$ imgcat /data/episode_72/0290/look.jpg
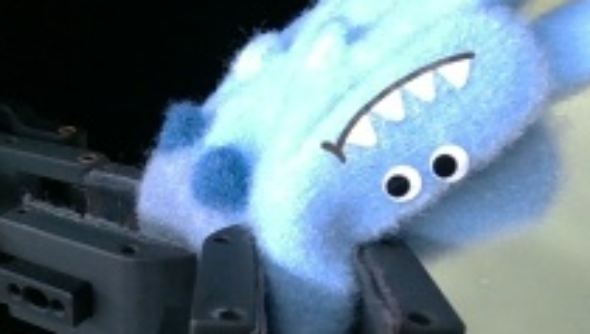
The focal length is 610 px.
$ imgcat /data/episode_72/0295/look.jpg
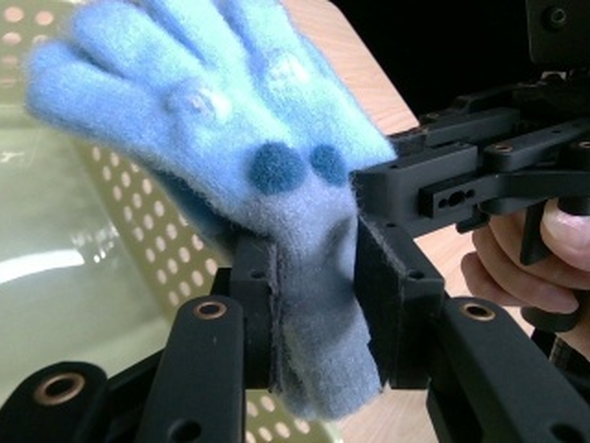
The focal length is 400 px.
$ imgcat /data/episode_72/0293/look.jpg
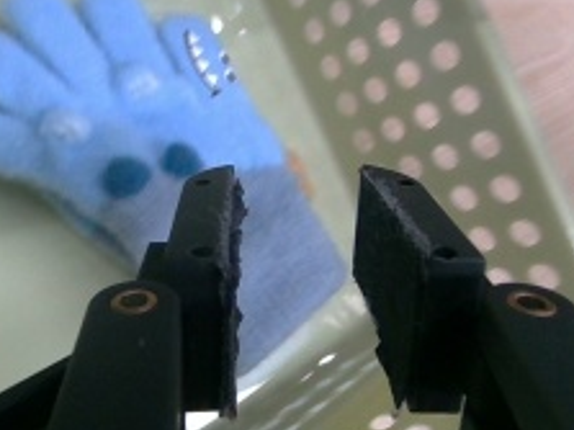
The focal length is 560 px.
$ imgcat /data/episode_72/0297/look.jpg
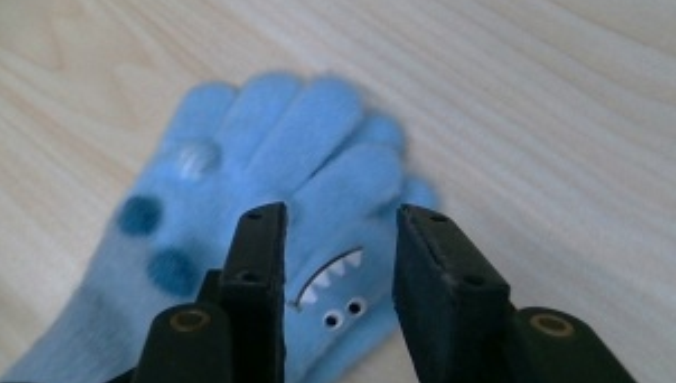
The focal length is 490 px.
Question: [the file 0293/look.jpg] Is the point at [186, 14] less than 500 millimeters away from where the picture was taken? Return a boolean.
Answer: True

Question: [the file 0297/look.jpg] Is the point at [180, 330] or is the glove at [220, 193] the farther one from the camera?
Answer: The glove at [220, 193]

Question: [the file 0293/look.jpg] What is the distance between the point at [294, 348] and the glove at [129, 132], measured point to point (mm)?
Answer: 102 millimeters

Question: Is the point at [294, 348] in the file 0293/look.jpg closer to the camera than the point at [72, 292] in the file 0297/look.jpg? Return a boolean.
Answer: False

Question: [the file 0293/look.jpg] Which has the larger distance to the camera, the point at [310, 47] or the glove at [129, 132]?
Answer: The point at [310, 47]

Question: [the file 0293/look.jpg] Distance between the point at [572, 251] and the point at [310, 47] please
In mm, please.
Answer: 113 millimeters

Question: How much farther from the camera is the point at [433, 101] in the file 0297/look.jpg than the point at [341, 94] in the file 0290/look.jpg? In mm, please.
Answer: 64 millimeters

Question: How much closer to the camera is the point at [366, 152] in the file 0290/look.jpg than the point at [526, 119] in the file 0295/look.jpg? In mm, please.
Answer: 71 millimeters

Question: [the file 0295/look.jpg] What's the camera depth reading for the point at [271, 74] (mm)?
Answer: 120 millimeters

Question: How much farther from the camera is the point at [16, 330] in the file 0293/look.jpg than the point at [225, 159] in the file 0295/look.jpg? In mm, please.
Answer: 72 millimeters

